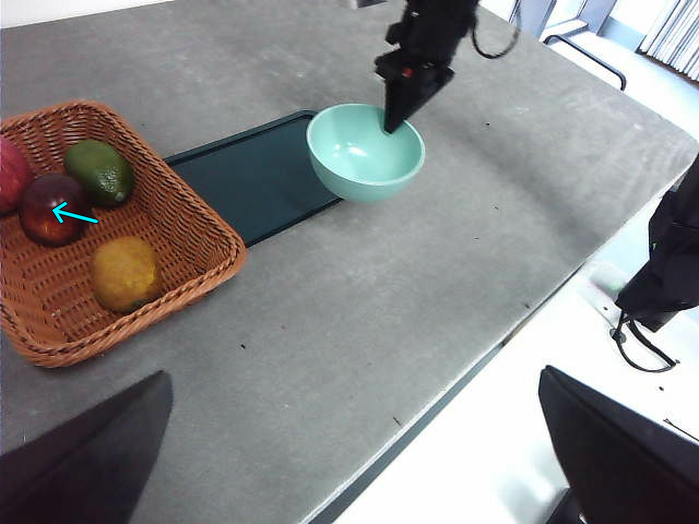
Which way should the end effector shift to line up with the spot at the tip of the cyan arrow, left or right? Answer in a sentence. To line up with the spot at the tip of the cyan arrow, the gripper must shift left.
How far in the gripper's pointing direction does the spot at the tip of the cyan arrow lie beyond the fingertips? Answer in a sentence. To be level with the spot at the tip of the cyan arrow, the gripper must still advance 33.3 centimeters.
